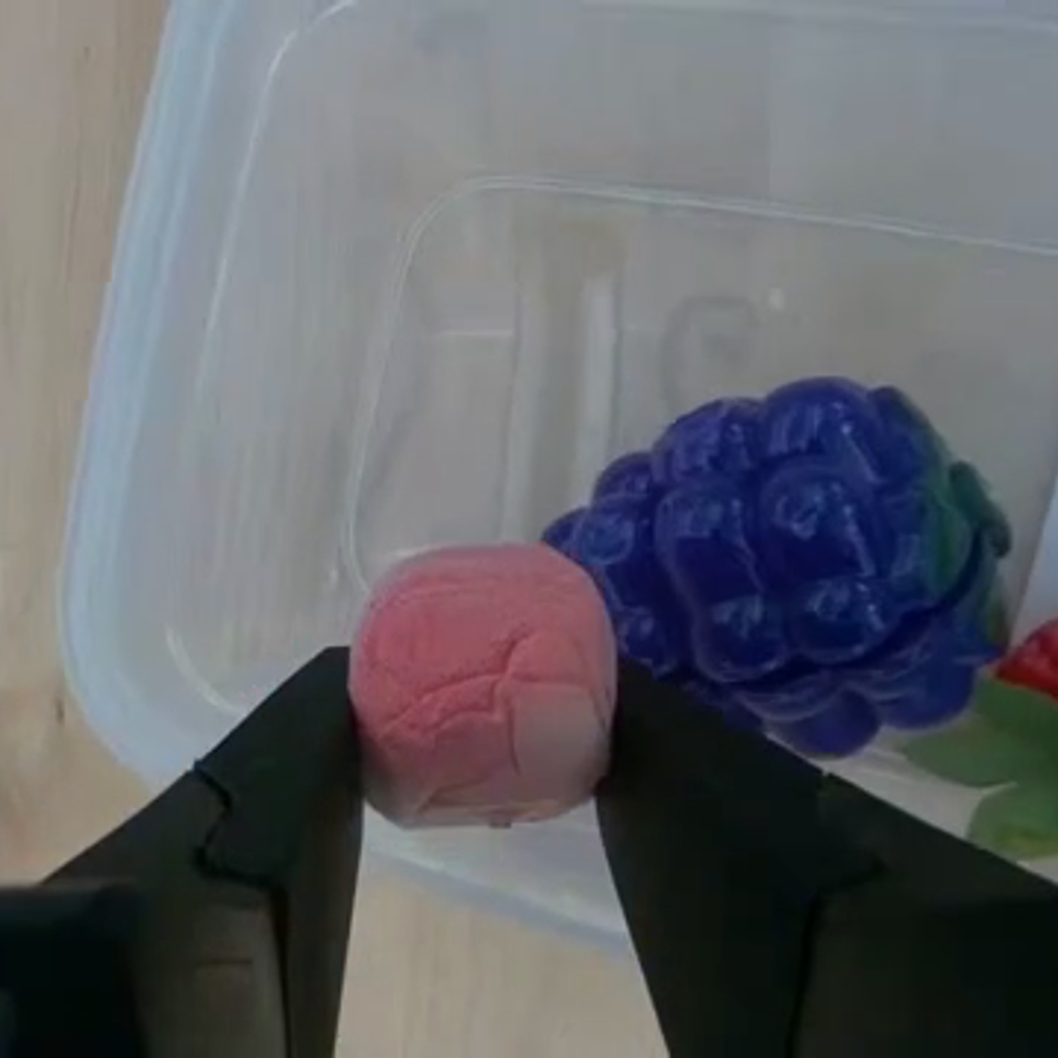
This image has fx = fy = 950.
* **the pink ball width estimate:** 2.5 centimetres
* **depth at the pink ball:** 8.9 centimetres
